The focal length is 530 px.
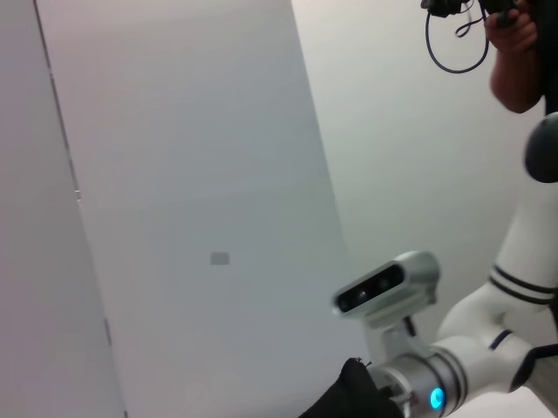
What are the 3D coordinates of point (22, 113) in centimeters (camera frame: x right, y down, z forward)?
(-35.2, -13.8, 75.3)

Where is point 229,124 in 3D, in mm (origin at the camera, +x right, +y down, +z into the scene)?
(-69, -139, 842)

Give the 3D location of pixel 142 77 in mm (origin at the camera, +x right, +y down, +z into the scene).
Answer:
(-206, -211, 840)

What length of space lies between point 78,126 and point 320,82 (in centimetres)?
112.8

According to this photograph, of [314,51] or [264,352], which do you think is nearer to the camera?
[264,352]

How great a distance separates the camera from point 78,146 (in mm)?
837

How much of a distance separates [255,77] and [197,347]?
440mm

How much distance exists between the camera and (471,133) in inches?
67.48

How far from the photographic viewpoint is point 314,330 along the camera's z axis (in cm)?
84.6

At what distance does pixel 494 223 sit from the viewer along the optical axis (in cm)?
171.8

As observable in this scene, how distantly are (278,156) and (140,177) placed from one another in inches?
8.66

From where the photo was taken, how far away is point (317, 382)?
0.846 meters

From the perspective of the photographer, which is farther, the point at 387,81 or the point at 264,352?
the point at 387,81

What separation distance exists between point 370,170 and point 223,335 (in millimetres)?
1083

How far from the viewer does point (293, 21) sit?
2.780 feet

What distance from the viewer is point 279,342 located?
33.25 inches

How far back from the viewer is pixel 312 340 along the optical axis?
84.6 centimetres

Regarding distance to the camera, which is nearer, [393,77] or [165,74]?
[165,74]

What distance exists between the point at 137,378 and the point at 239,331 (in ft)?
0.576

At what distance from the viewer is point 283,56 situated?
33.28 inches

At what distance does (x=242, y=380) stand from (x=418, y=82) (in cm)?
123.9
